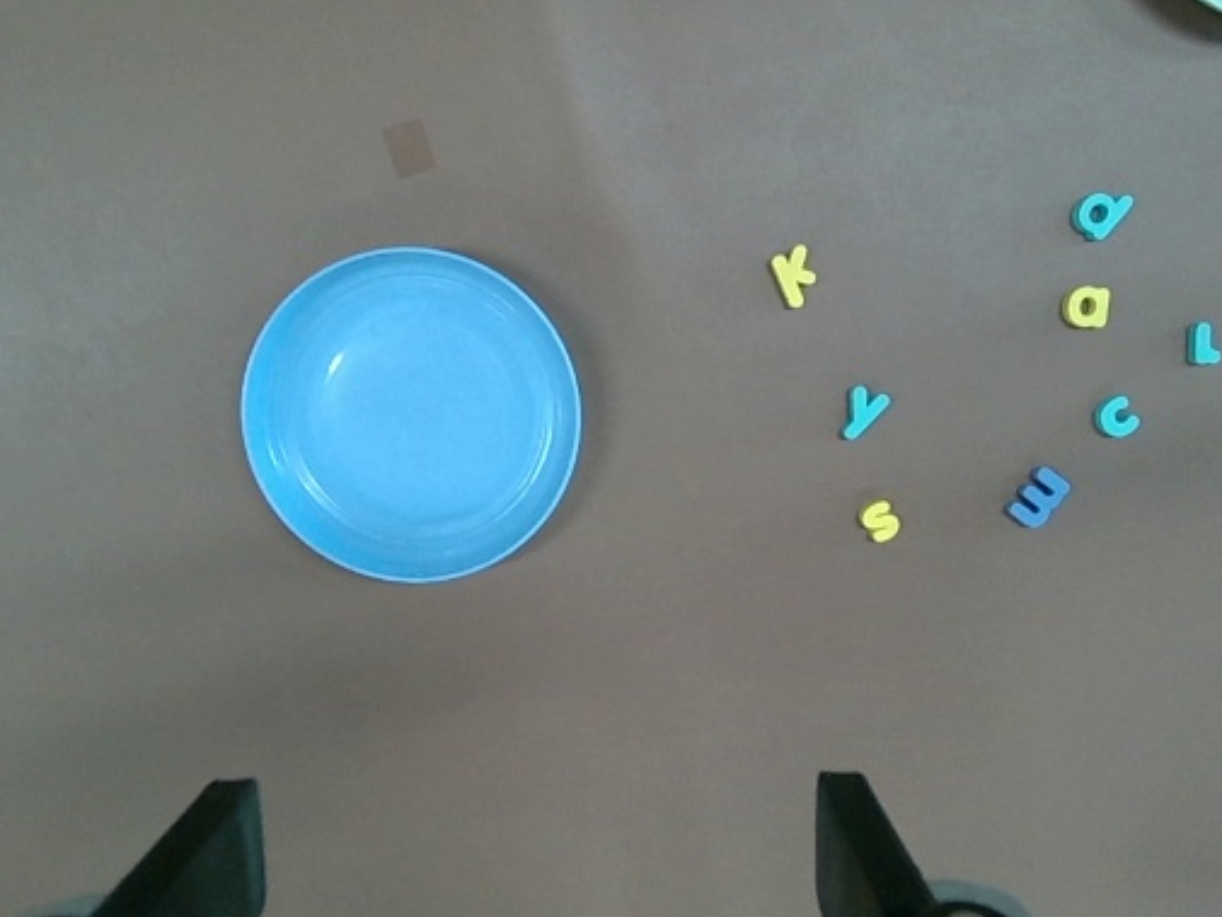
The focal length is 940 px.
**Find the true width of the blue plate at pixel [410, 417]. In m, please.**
0.199 m

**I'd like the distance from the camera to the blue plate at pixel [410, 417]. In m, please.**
0.566 m

